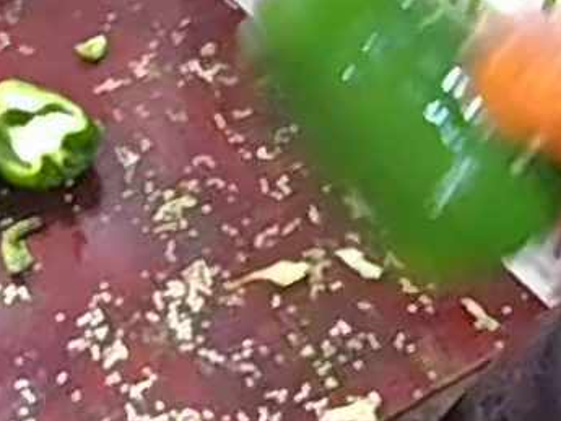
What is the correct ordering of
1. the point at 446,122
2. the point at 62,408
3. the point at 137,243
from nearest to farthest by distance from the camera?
the point at 446,122
the point at 62,408
the point at 137,243

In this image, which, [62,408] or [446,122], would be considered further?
[62,408]

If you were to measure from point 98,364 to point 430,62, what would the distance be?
380 mm

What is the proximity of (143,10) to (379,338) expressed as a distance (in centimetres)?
33.2

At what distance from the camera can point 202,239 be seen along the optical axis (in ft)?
2.294

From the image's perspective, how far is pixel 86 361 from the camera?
636 mm

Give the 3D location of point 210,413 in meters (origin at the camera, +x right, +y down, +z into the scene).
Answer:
(-0.040, 0.116, 0.622)

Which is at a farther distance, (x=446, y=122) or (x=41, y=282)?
(x=41, y=282)

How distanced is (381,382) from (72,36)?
1.183 feet

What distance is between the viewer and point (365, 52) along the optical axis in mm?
316

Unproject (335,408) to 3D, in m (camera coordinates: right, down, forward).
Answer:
(0.032, 0.114, 0.631)

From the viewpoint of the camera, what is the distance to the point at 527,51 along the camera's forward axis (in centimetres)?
30.3

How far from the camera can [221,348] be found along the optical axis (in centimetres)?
65.1

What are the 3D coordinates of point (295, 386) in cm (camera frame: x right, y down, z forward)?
(0.8, 10.3, 64.0)

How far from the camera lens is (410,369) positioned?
0.654m

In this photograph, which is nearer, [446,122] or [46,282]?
[446,122]

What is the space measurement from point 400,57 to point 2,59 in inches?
21.33

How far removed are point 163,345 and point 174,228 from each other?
0.291ft

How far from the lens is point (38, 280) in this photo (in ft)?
2.194

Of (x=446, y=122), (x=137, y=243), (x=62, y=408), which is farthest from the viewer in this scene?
(x=137, y=243)

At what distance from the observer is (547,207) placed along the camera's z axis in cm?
31.8

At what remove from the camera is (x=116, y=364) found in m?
0.637

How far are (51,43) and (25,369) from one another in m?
0.285
